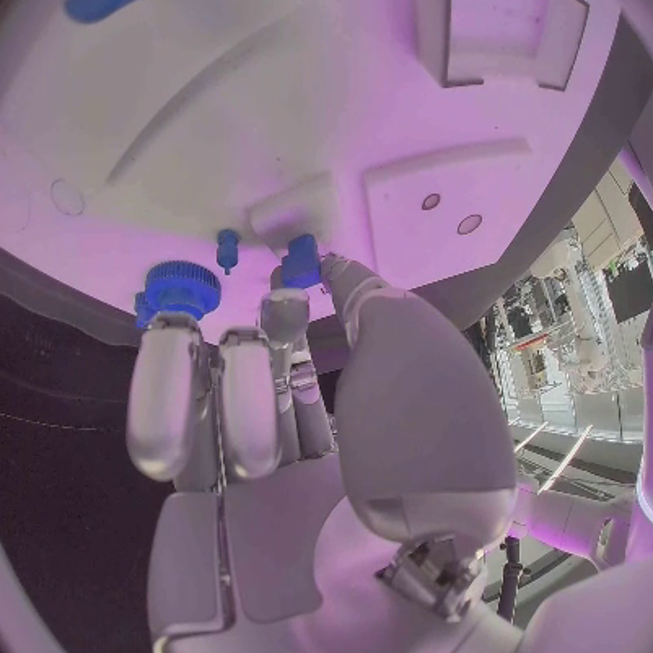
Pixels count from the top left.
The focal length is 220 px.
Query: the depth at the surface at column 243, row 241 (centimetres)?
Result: It's about 14cm away.
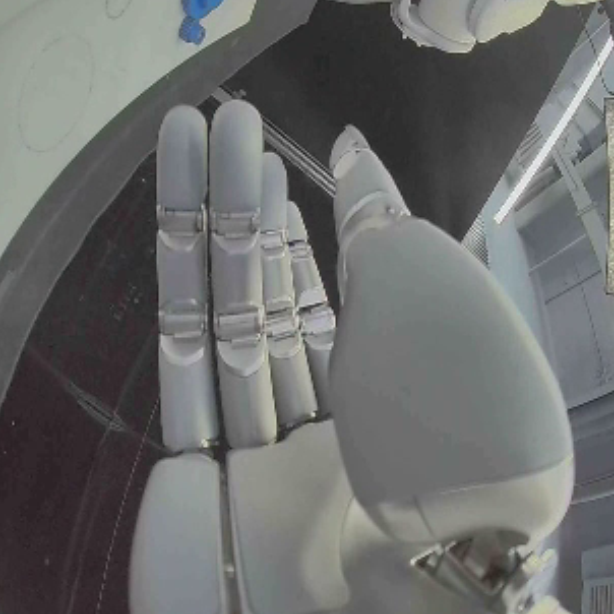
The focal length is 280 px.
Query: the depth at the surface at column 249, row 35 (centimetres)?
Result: It's about 36cm away.
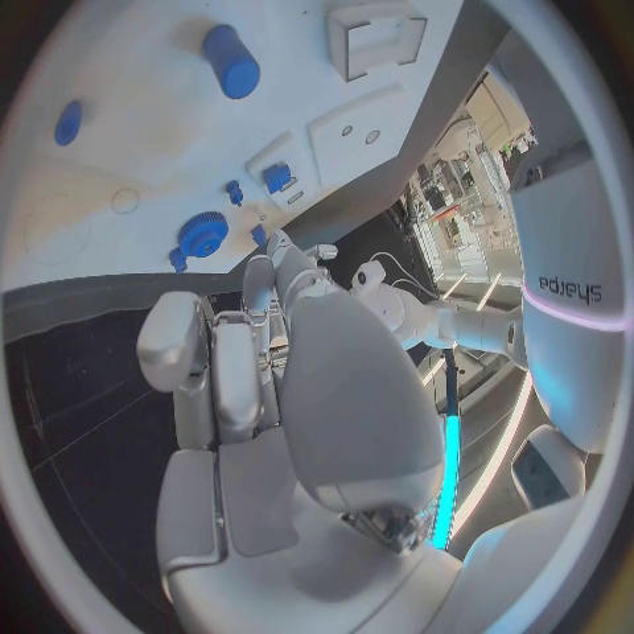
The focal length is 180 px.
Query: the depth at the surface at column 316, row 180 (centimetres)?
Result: It's about 22cm away.
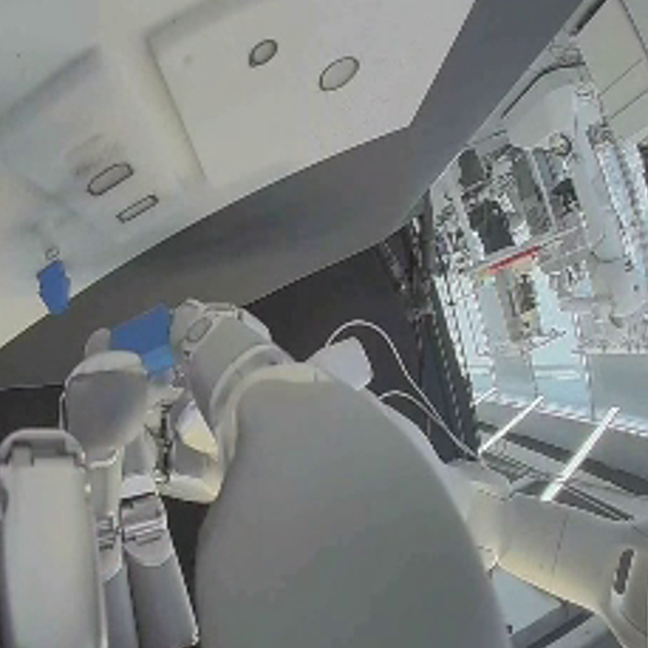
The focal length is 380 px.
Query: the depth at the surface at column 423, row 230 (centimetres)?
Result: It's about 73cm away.
